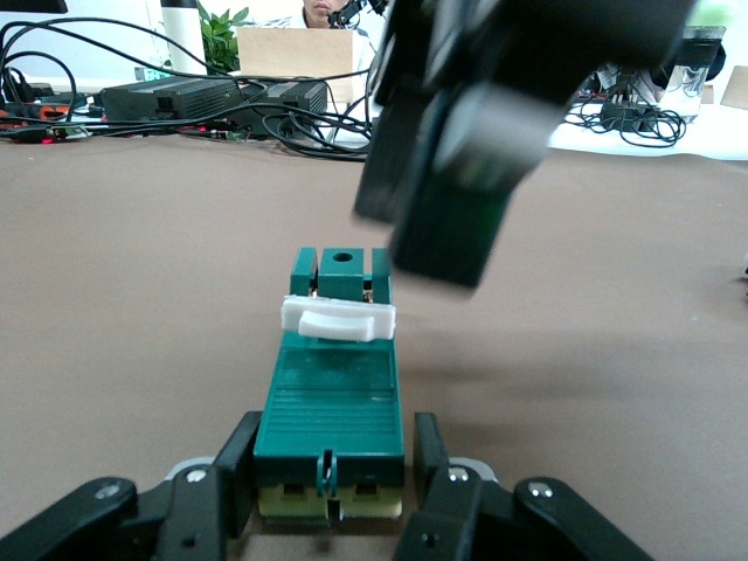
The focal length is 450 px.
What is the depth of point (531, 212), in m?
0.395
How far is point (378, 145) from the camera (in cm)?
18.0
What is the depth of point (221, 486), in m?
0.113
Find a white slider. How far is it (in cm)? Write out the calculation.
Position in the image: (329, 318)
Edge pixels: (282, 313), (394, 325)
Apparent size = sqrt((394 - 282)^2 + (325 - 313)^2) = 113 px
Real size ≈ 3.8 cm
Depth = focal length * real size / apparent size = 450 * 3.8 / 113 = 15.1 cm
